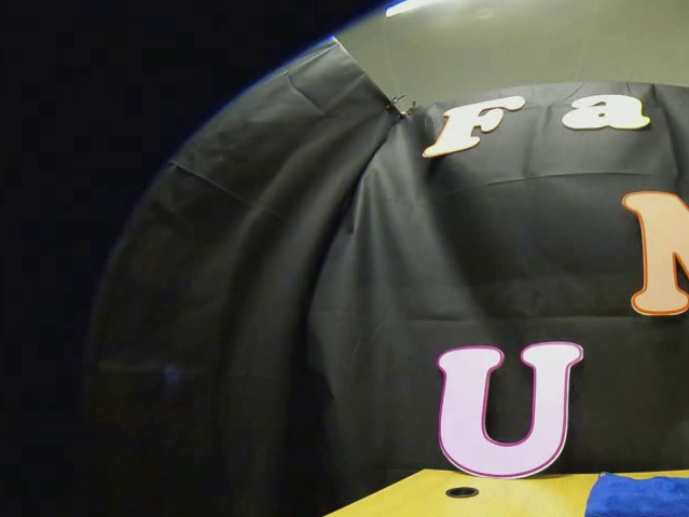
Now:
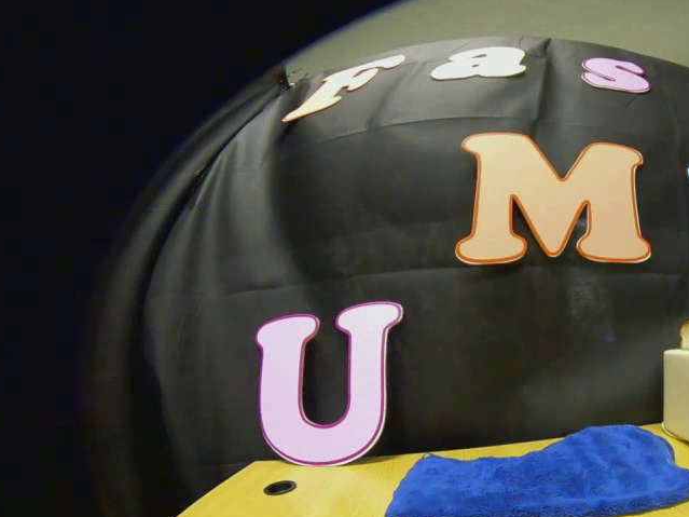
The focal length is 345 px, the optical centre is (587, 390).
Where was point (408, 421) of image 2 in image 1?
[578, 445]
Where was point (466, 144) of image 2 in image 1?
[626, 202]
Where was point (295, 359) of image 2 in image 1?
[480, 386]
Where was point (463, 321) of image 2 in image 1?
[637, 362]
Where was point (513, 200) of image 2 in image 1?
[675, 257]
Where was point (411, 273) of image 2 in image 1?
[589, 319]
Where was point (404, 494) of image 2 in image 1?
[602, 498]
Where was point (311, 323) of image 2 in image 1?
[495, 355]
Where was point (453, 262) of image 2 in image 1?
[628, 312]
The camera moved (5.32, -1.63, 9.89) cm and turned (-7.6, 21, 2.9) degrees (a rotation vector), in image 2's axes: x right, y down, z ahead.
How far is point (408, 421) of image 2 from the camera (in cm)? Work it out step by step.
In image 1: (578, 445)
Lens distortion: too large to triangulate
Depth ~ 50.9 cm
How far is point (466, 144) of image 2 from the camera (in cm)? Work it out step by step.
In image 1: (626, 202)
Lens distortion: too large to triangulate
Depth ~ 42.9 cm
